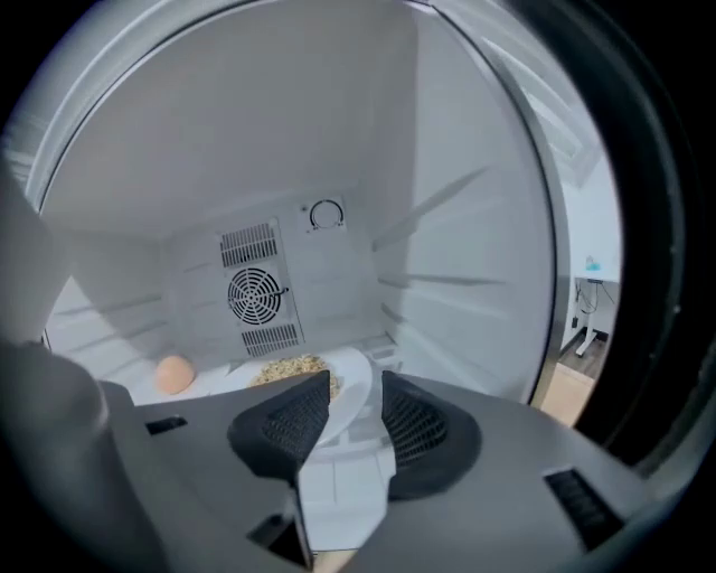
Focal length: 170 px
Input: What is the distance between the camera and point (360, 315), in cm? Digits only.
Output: 24.2
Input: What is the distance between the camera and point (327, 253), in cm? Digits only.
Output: 22.8
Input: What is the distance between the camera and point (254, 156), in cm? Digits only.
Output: 12.3
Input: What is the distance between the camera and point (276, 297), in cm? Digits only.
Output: 22.5
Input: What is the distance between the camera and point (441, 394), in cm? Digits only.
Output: 7.0
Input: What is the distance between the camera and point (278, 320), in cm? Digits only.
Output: 23.1
